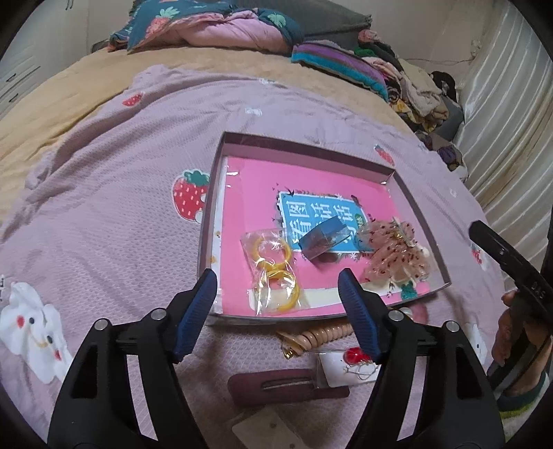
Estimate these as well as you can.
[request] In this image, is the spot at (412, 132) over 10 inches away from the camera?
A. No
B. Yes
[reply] B. Yes
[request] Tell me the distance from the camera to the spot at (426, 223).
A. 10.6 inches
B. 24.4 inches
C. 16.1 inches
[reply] A. 10.6 inches
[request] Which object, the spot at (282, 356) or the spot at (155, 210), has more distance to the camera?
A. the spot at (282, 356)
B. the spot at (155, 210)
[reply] B. the spot at (155, 210)
